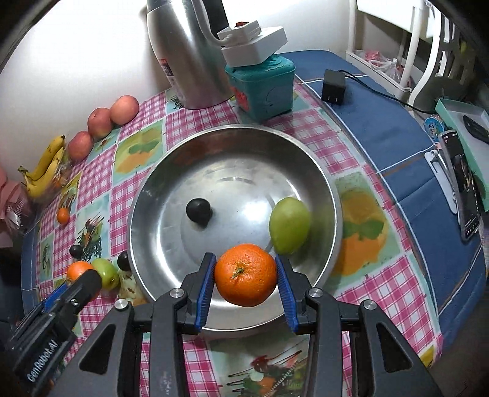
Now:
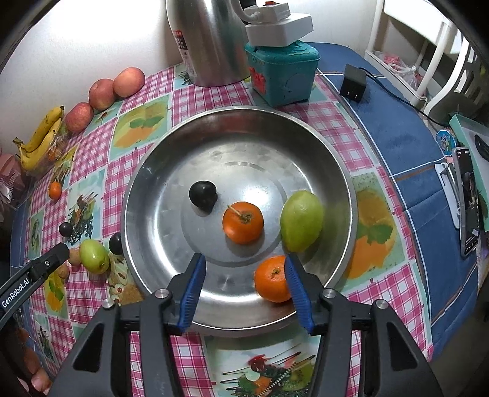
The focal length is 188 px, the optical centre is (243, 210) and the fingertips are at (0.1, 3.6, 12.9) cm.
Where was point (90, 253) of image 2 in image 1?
[100, 270]
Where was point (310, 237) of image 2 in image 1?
[298, 240]
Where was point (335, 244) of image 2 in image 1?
[324, 244]
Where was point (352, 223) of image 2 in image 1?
[337, 223]
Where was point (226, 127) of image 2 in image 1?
[216, 147]
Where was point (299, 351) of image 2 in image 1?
[300, 349]
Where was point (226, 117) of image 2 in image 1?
[214, 137]
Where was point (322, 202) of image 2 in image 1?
[308, 206]
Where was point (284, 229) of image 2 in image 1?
[273, 234]
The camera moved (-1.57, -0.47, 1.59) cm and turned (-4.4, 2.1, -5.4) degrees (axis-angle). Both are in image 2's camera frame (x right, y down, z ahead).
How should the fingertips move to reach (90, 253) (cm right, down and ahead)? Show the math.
Same point in image 1: (100, 270)
Lens distortion: too large to triangulate
Estimated depth ≈ 16.1 cm
Right of the camera ≈ -18.0 cm
Down from the camera ≈ 5.1 cm
Offset = (right, down, depth) − fingertips = (-18.0, 5.1, 16.1) − (0.1, 3.6, 12.9) = (-18.1, 1.5, 3.2) cm
Would closing now pinch that exact spot? no
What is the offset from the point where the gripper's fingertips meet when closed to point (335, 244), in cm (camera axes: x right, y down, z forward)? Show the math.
Same point in image 1: (324, 244)
Lens distortion: too large to triangulate
Estimated depth ≈ 15.1 cm
Right of the camera ≈ 8.2 cm
Down from the camera ≈ 3.0 cm
Offset = (right, down, depth) − fingertips = (8.2, 3.0, 15.1) − (0.1, 3.6, 12.9) = (8.1, -0.6, 2.2) cm
Would closing now pinch that exact spot? no
